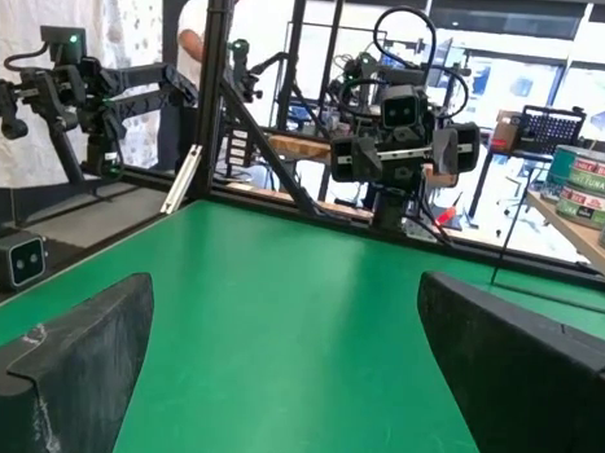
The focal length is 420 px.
depth at the spot at x=390, y=256 (mm):
720
farther target (the spot at x=478, y=44, the spot at x=122, y=20):
spot at x=478, y=44
nearer to lens (the spot at x=105, y=27 / the spot at x=385, y=320):
spot at x=385, y=320
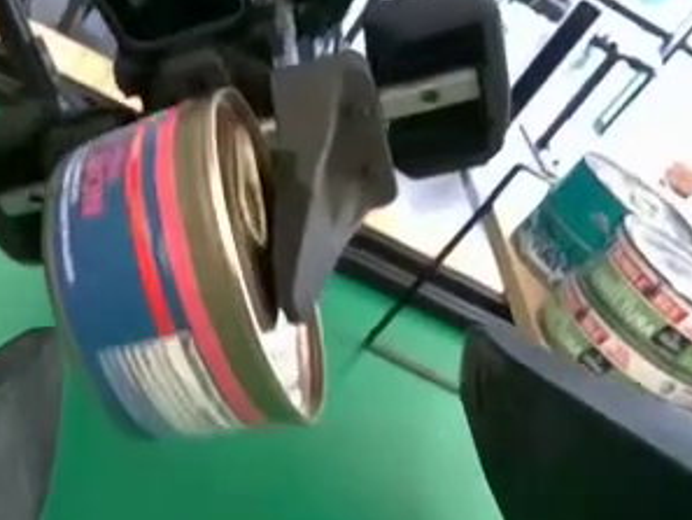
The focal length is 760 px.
depth at the spot at x=157, y=369 (mm):
165
farther target (the spot at x=471, y=514, the spot at x=301, y=250):
spot at x=471, y=514
nearer to lens (the spot at x=672, y=117 / the spot at x=15, y=43):
spot at x=15, y=43
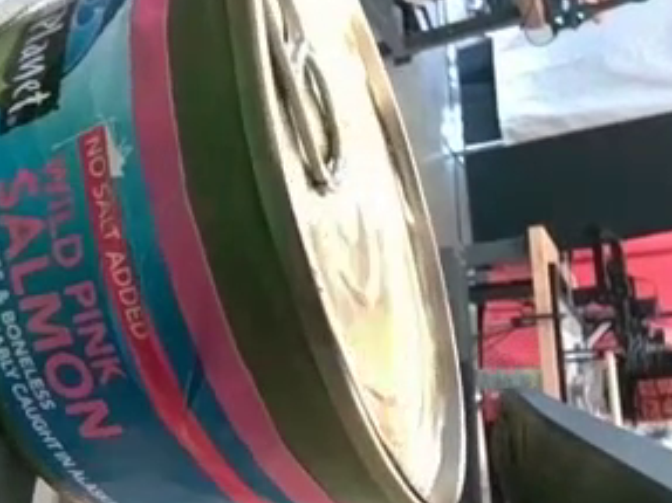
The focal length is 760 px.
depth at the spot at x=193, y=279 (mm):
83
farther target (the spot at x=539, y=174, the spot at x=38, y=97):
spot at x=539, y=174
nearer to lens (the spot at x=80, y=125 / the spot at x=614, y=115):
spot at x=80, y=125
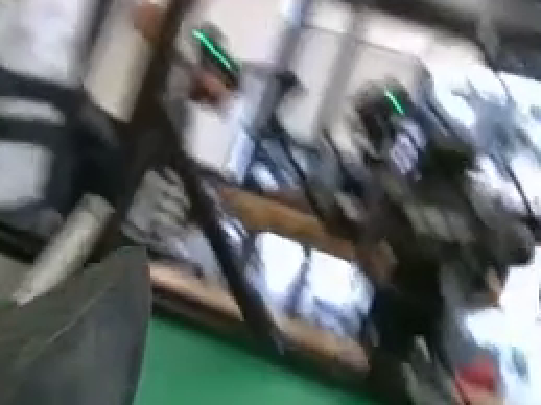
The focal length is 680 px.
depth at the spot at x=295, y=21 (mm):
3714
farther target (the spot at x=145, y=117, the spot at x=134, y=324):
spot at x=145, y=117
nearer to lens (the spot at x=343, y=65 / the spot at x=136, y=97):
spot at x=136, y=97
